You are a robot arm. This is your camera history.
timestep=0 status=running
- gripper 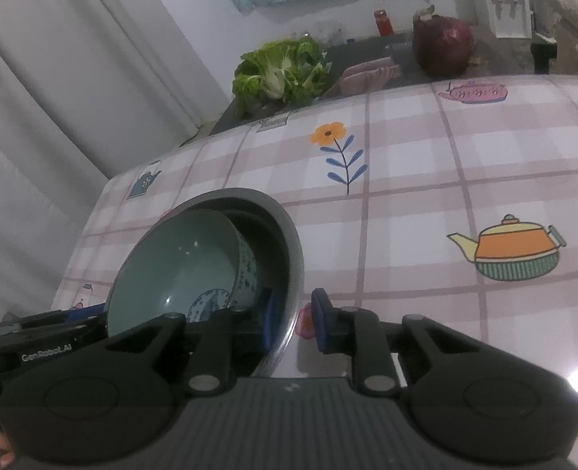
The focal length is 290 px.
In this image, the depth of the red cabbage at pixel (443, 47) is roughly 29.5cm.
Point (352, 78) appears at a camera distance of 43.2cm.
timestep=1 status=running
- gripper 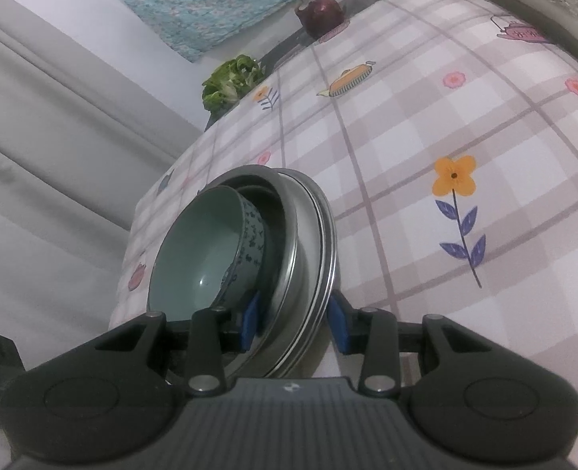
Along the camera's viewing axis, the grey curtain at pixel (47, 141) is 111.3cm out.
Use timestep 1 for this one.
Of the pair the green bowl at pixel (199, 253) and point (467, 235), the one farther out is the green bowl at pixel (199, 253).
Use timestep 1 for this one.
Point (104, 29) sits 127.5cm from the camera.
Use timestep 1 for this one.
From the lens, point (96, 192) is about 130.6cm away.
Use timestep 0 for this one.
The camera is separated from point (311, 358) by 16.5cm.
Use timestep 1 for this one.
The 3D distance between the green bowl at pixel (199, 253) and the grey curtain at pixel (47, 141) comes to 156.1cm.
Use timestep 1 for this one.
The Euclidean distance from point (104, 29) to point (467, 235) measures 212.6cm.
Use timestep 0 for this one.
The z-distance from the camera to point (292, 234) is 15.4cm.
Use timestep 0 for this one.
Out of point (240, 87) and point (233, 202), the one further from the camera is point (240, 87).
